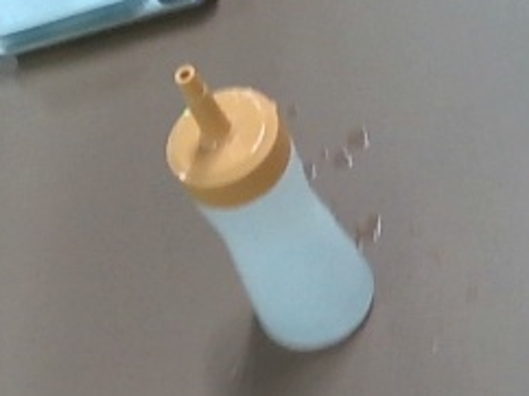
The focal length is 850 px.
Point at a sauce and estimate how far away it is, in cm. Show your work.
Location: (276, 228)
Edge pixels: (216, 231), (306, 179)
Size in pixels = sqrt((306 - 216)**2 + (231 - 179)**2) = 104 px
True size ~ 4.8 cm
Depth = focal length * true size / size in pixels = 850 * 4.8 / 104 = 39.2 cm
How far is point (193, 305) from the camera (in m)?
0.531
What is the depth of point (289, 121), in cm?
57.1
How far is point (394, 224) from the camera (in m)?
0.506
